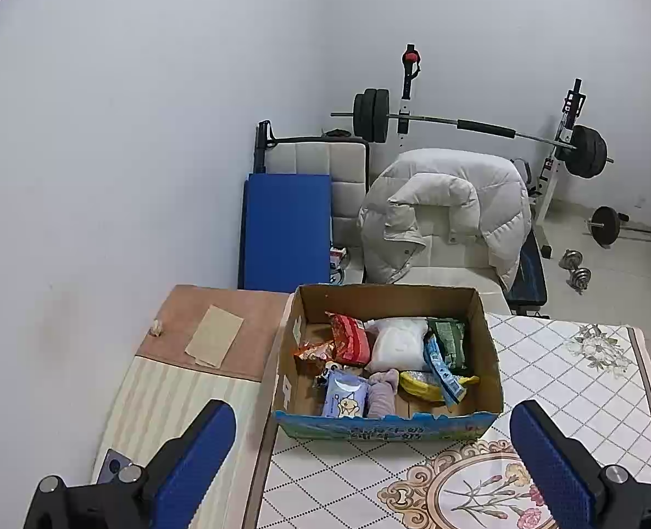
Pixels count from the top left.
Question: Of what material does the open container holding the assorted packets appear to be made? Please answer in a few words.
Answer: Brown cardboard

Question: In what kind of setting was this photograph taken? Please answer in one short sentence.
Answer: It was taken in a white-walled room with a covered table in the foreground and weightlifting equipment at the back.

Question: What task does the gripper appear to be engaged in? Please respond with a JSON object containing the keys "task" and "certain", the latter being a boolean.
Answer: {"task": "packing items into a box or picking them out of it", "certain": false}

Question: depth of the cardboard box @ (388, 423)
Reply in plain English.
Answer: Around 411 mm.

